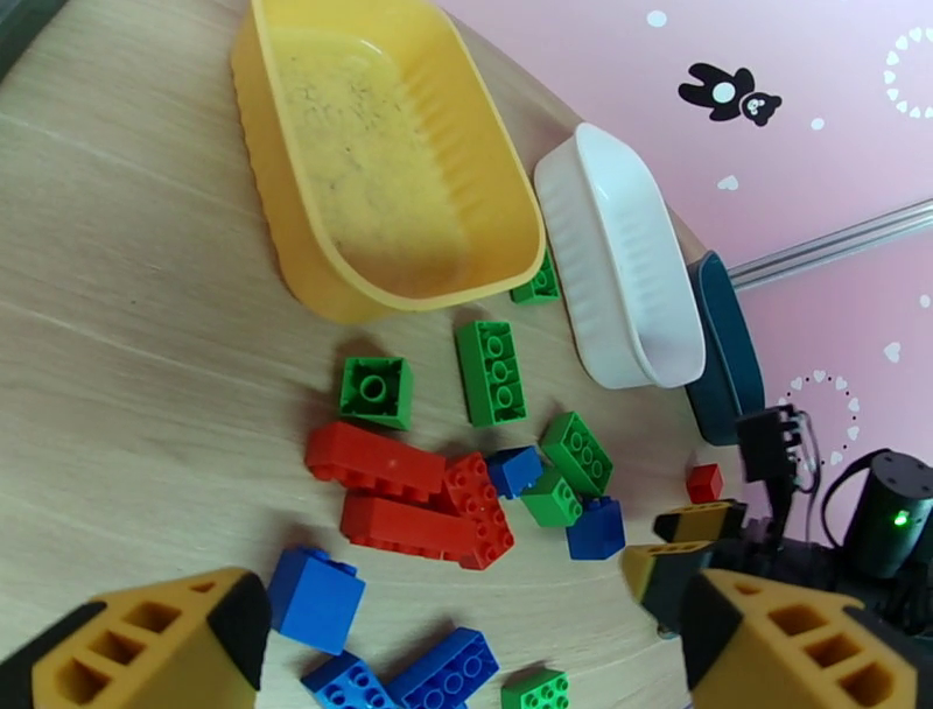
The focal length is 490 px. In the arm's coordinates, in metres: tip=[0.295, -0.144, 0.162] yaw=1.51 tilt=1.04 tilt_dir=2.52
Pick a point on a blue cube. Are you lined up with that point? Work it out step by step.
Blue cube: pixel (315, 595)
Going straight down, the gripper lands at: (249, 551)
Error right in the image ≈ 0.022 m
Error up in the image ≈ -0.016 m
Image right, in the arm's axes = (cos(yaw), sin(yaw)) = (cos(1.51), sin(1.51)) = (0.061, 0.998)
Image up, in the arm's axes = (-sin(yaw), cos(yaw)) = (-0.998, 0.061)
Move = error right × image right + error up × image up = 0.022 × (0.061, 0.998) + (-0.016) × (-0.998, 0.061) = (0.017, 0.021) m
New position = tip + move = (0.295, -0.144) + (0.017, 0.021) = (0.312, -0.123) m
Length of the move = √(0.017² + 0.021²) = 0.027 m
Lined up (within 0.02 m)? 0.027 ≥ 0.02, so no
